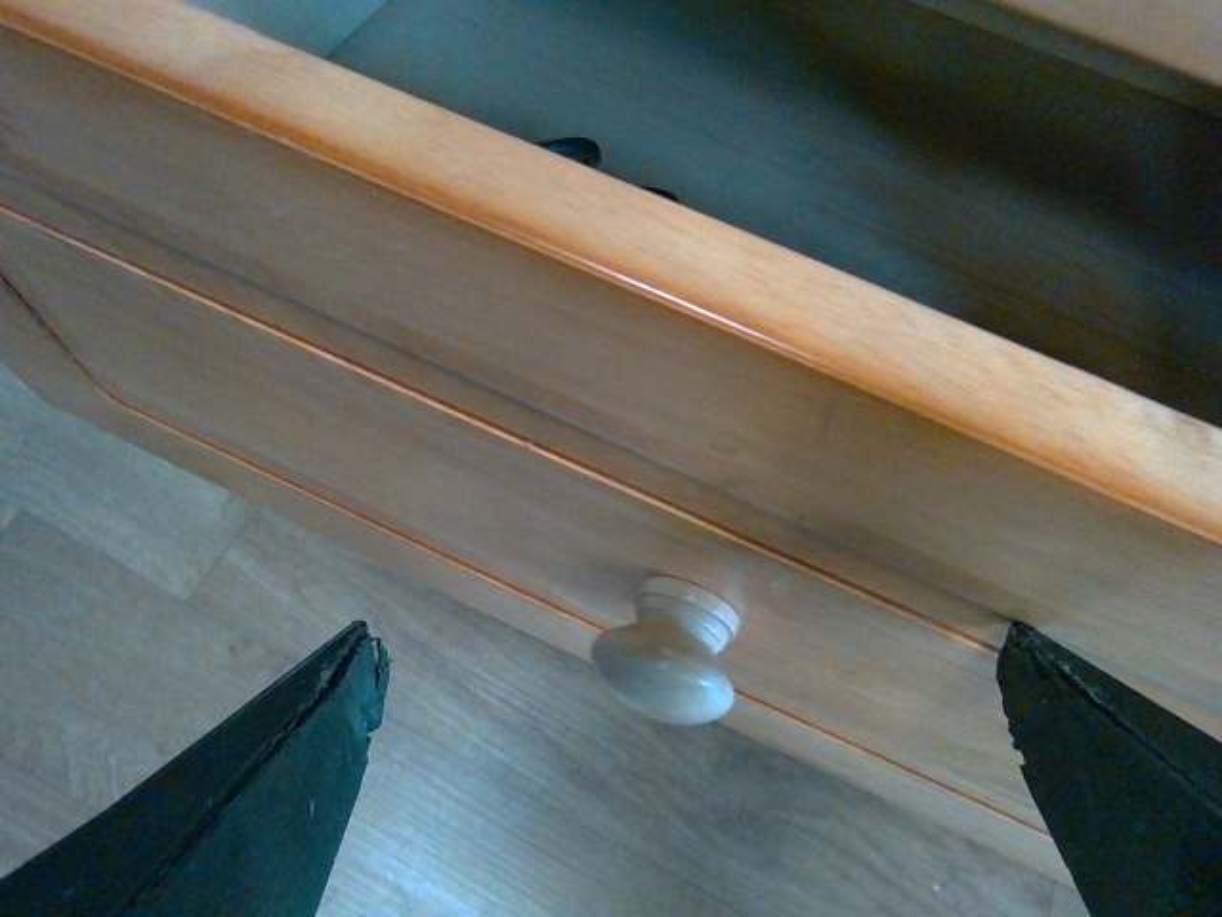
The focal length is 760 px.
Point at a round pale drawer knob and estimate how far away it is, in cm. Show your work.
Location: (659, 663)
Edges: (659, 718), (669, 577)
Size in the image = sqrt((669 - 659)^2 + (718 - 577)^2) = 141 px
Physical size: about 2.1 cm
Distance from the camera = focal length * physical size / size in the image = 760 * 2.1 / 141 = 11.3 cm
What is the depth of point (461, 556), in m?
0.16
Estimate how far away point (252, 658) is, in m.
0.44
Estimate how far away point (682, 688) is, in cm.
11.2
